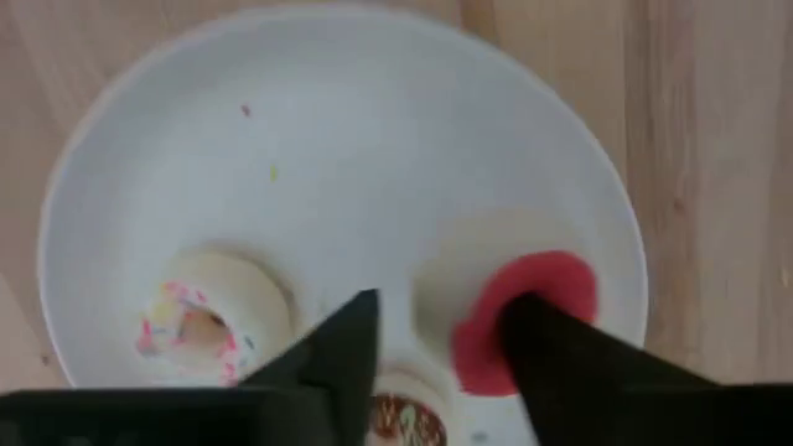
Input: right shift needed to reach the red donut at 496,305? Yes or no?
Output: Yes
